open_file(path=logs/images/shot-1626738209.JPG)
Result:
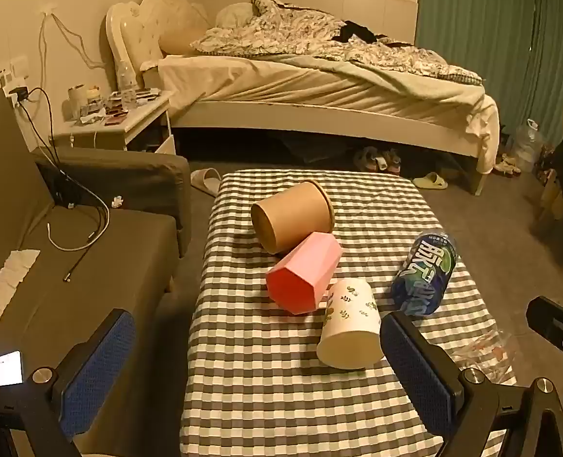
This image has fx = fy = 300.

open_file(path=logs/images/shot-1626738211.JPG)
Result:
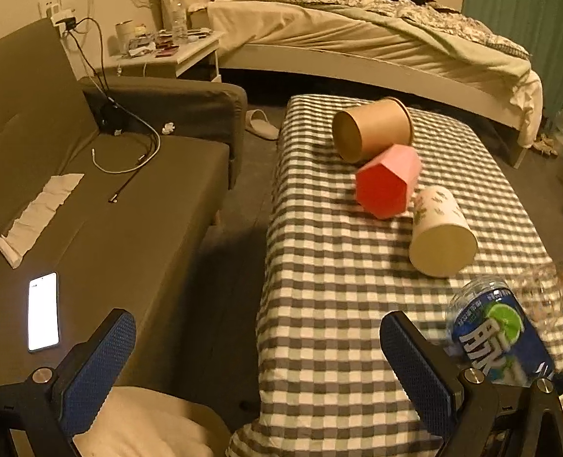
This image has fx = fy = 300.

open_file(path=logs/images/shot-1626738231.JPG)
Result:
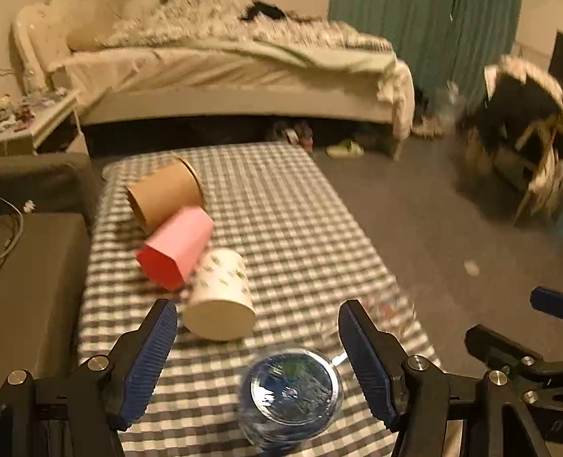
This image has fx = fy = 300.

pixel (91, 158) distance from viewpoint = 1371 millimeters
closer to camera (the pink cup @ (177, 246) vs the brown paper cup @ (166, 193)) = the pink cup
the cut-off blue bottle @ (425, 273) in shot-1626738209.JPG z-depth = 309 millimeters
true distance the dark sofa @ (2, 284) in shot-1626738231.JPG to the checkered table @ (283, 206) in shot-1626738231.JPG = 678 millimeters
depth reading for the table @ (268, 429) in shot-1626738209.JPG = 231 millimeters
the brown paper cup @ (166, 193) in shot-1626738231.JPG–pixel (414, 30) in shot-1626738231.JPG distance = 3459 millimeters
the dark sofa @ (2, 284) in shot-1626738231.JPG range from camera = 462 millimeters
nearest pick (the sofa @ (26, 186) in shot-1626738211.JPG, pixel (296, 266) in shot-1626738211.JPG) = pixel (296, 266) in shot-1626738211.JPG
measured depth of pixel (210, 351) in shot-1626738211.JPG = 711 millimeters
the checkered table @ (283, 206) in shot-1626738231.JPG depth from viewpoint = 465 millimeters
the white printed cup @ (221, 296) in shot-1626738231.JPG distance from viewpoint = 257 millimeters
